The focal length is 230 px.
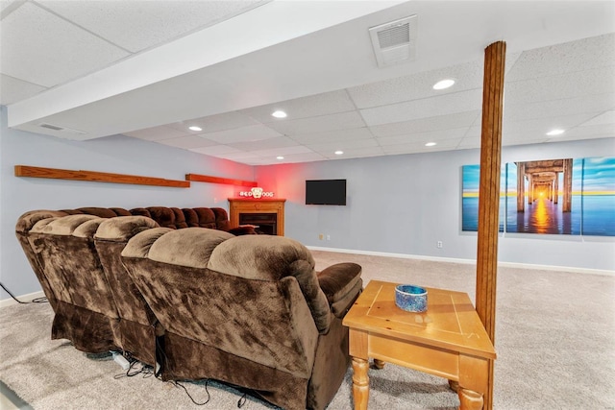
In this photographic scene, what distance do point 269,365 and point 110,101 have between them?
2385 mm

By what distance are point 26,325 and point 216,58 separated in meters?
2.97

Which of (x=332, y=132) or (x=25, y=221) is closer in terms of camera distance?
(x=25, y=221)

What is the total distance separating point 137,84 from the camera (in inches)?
67.9

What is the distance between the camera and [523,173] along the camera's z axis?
158 inches

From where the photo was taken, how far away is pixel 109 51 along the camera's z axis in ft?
5.41

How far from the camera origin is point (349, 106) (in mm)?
2439

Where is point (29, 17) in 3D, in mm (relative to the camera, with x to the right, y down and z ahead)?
(-1624, -1094, 1343)

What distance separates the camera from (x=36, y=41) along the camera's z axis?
153cm

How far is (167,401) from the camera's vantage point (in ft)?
4.35

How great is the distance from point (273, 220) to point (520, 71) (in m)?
4.97

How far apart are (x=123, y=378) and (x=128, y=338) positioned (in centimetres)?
26

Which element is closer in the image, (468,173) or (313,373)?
(313,373)

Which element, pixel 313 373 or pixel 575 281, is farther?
pixel 575 281

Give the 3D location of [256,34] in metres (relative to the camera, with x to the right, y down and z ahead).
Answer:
(-0.30, -0.98, 1.32)

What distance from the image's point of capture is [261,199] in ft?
18.6

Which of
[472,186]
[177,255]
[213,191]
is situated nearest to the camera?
[177,255]

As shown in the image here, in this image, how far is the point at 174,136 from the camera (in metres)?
3.62

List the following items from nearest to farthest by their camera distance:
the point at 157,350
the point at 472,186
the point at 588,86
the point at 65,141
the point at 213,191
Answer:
the point at 157,350 < the point at 588,86 < the point at 65,141 < the point at 472,186 < the point at 213,191

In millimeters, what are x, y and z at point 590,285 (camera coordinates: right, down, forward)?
(3948, 1126, 3209)

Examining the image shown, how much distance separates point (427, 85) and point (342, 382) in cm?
239

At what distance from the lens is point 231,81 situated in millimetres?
1659

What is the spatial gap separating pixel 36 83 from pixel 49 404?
2559mm
